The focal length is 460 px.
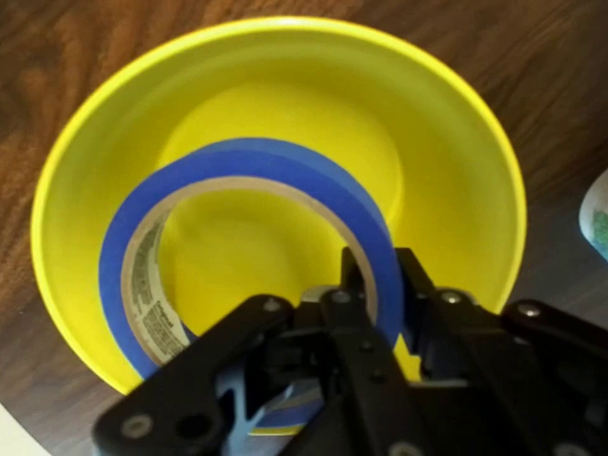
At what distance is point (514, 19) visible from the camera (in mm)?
196

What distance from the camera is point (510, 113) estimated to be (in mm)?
216

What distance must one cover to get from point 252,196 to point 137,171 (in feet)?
0.18

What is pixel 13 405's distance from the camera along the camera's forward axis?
0.911 feet

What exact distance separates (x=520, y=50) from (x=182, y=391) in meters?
0.19

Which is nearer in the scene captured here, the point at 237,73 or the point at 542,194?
the point at 237,73

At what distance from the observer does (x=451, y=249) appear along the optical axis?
0.20 meters

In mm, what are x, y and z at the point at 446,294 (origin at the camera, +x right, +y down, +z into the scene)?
(40, 19, 132)

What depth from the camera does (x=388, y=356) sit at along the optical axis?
0.315ft

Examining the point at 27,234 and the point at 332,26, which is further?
the point at 27,234

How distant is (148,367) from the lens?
0.17 meters

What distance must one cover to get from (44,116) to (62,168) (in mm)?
68

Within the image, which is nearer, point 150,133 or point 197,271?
point 150,133

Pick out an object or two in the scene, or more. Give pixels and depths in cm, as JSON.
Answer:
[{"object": "bowl", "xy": [437, 126], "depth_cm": 17.6}]

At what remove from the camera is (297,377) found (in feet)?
0.40

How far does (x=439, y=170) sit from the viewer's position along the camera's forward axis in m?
0.19

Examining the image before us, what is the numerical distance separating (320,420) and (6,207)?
0.646 feet

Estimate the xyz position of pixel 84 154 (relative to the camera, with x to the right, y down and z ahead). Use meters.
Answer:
(-0.074, -0.025, 0.154)
